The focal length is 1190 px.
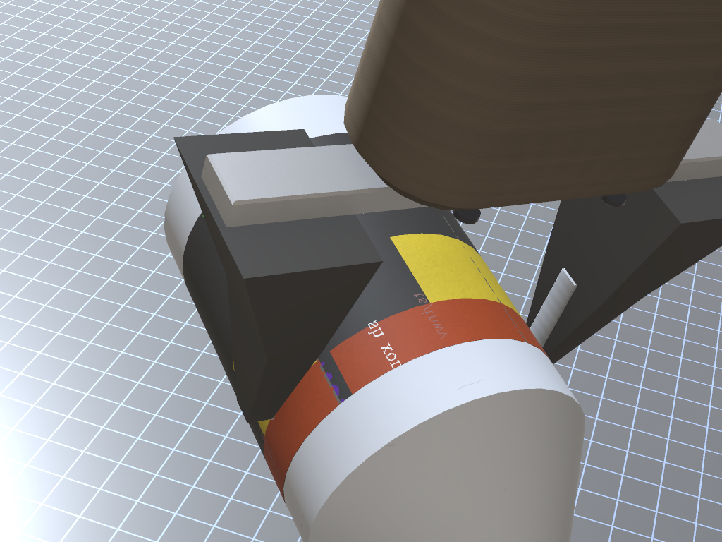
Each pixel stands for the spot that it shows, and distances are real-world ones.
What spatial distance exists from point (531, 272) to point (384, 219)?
0.545 metres

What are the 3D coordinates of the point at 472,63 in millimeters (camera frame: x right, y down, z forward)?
(17, -32, 185)

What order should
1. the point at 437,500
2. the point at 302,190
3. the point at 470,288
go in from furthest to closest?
the point at 470,288
the point at 437,500
the point at 302,190

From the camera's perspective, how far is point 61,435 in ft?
2.040

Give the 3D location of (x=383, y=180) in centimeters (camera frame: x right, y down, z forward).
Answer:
(0.4, -1.6, 20.9)

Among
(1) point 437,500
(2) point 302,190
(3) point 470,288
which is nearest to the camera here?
(2) point 302,190

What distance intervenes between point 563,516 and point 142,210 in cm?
60.7

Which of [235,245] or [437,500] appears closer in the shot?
[235,245]

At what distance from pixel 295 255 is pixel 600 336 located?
57.3cm

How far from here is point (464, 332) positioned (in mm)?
248

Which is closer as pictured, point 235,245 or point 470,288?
point 235,245

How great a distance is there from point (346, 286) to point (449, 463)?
1.87 inches

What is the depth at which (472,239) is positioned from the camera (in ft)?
2.720

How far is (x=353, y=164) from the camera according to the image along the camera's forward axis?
0.213 metres

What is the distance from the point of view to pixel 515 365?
24.7 centimetres

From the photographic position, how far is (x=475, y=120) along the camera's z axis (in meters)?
0.192

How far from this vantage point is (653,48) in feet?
0.638

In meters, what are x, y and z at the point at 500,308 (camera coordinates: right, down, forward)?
(0.031, 0.008, 0.262)

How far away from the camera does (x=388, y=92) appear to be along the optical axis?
0.198 metres

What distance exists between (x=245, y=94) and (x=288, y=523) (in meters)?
0.480

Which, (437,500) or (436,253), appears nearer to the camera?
(437,500)

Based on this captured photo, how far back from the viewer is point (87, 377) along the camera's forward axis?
662 mm

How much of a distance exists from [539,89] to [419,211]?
0.287ft
